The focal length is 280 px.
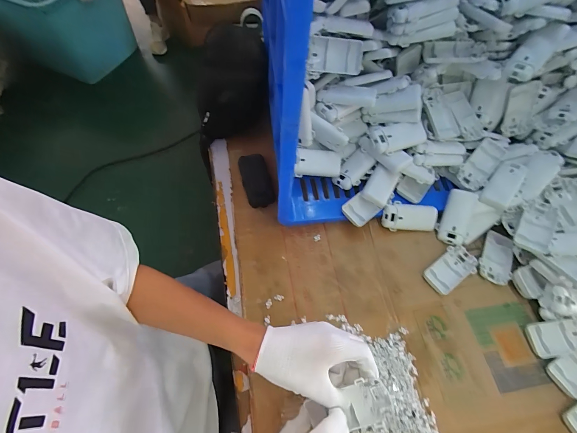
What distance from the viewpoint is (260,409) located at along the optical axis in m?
0.381

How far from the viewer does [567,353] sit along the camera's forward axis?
1.325 feet

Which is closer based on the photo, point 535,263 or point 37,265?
point 37,265

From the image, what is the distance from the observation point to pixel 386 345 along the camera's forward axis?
1.361 feet

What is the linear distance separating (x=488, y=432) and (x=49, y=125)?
2.192 meters

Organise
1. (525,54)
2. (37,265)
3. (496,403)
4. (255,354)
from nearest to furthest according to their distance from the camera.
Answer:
(37,265)
(255,354)
(496,403)
(525,54)

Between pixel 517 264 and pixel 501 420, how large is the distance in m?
0.238

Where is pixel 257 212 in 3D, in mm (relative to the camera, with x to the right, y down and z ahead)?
(-57, -7, 521)

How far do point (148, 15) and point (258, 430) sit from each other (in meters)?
2.098

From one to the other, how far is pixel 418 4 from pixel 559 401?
0.587 meters

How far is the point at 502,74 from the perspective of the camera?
17.75 inches

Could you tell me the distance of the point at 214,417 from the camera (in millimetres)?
479

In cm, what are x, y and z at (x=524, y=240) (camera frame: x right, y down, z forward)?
(37.3, 3.8, 44.7)

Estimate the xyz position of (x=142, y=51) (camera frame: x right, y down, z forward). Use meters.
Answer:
(-0.858, -0.970, 1.656)

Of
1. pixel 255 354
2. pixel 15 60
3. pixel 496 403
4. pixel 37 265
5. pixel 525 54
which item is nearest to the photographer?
pixel 37 265

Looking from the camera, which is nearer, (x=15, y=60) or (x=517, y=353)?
(x=517, y=353)

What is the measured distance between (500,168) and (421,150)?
0.471 ft

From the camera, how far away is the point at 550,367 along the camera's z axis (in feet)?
1.322

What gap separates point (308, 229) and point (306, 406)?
0.868 ft

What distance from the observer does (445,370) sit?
0.406 metres

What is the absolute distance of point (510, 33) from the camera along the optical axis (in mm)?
433

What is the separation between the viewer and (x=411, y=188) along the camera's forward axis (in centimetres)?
50.1

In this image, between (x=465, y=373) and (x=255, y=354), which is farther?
(x=465, y=373)
